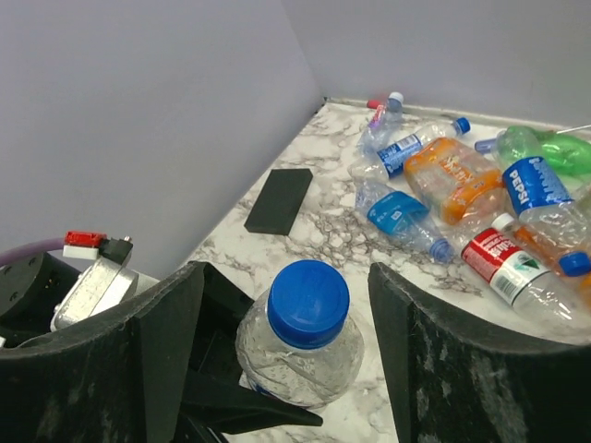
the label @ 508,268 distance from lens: 17.8in
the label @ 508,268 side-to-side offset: right 10.7in
